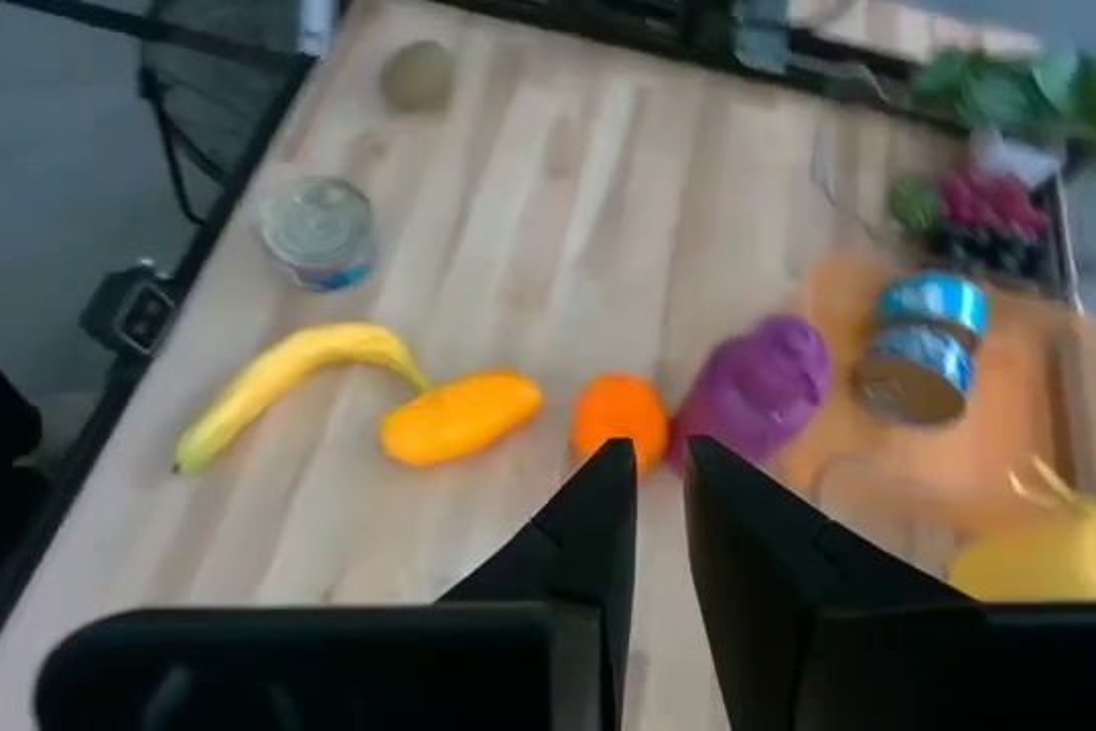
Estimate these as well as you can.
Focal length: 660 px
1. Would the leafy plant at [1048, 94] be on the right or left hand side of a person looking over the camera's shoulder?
right
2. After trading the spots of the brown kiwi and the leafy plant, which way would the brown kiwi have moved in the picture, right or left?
right
